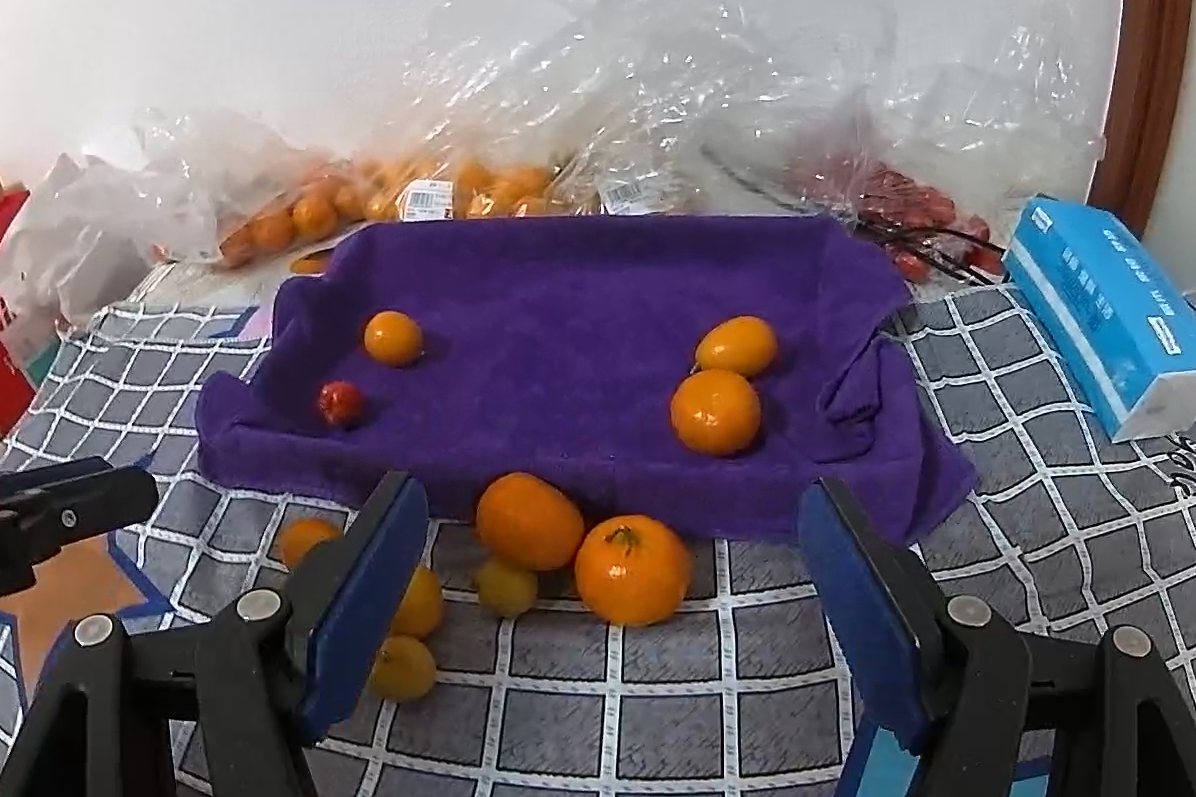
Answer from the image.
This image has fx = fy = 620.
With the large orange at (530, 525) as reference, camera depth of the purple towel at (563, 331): farther.
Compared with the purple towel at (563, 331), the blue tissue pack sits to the right in the photo.
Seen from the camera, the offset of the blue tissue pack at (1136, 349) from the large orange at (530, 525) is 295 millimeters right, 62 millimeters up and 8 millimeters forward.
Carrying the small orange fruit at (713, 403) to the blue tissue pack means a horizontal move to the right in the frame.
